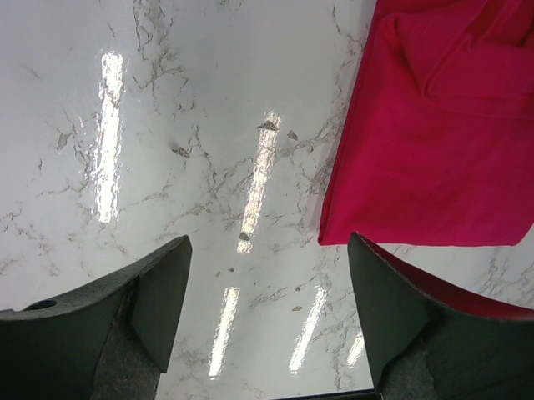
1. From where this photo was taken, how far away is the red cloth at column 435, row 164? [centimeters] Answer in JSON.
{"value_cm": 27.7}
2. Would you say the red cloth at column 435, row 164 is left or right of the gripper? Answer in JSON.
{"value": "right"}
